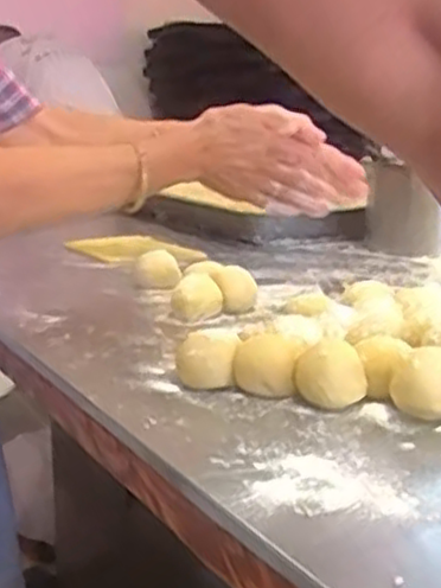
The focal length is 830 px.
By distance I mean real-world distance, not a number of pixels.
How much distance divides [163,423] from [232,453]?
51mm

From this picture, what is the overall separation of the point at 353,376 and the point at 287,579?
182mm

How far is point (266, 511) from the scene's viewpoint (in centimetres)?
35.0

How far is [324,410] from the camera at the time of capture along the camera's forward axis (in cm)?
47.2

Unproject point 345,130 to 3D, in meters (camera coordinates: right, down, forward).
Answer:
(0.141, -0.183, 0.967)

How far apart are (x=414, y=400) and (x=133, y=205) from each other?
38.3 centimetres

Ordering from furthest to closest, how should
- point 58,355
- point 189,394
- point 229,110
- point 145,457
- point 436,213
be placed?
1. point 436,213
2. point 229,110
3. point 58,355
4. point 189,394
5. point 145,457

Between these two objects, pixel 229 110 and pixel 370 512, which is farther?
pixel 229 110

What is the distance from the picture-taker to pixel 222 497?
36.0 cm

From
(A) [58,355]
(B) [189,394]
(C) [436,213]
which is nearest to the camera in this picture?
(B) [189,394]

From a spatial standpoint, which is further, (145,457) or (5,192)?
(5,192)

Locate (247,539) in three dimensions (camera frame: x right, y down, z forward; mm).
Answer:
(11, 101, 334)

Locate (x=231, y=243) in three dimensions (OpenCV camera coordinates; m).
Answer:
(0.014, -0.062, 1.043)

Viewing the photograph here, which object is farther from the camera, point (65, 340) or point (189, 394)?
point (65, 340)

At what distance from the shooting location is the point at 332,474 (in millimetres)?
387

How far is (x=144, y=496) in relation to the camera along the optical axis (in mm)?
433

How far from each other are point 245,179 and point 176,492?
0.47 metres

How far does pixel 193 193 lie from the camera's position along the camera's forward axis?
105.7 cm

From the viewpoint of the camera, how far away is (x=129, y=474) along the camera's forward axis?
44.5cm

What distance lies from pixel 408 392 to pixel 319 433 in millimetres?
60

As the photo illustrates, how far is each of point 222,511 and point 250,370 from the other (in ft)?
0.50

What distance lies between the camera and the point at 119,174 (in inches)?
28.60

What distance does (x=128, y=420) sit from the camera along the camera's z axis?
45.6cm
